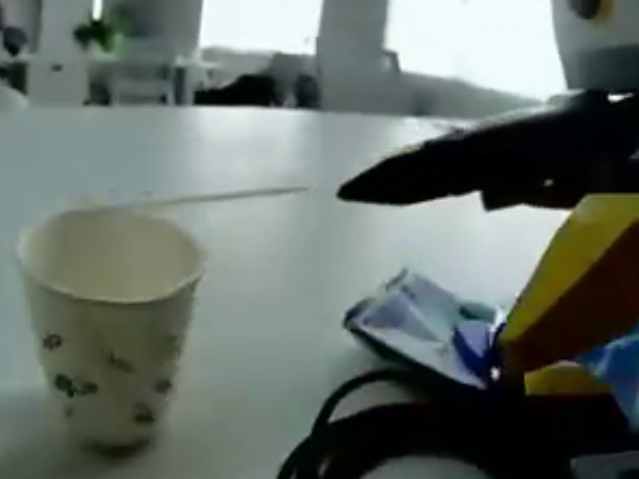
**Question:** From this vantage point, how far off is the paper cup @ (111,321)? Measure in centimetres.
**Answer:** about 12.4 cm

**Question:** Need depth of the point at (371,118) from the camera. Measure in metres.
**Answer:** about 1.350 m

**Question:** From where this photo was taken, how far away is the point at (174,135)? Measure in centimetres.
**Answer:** about 71.2 cm

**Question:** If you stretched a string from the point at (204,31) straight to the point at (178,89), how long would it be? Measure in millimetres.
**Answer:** about 1487 mm

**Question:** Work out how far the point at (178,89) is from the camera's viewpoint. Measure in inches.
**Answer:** about 121.5 in

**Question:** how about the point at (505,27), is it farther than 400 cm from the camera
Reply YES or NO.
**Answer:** NO

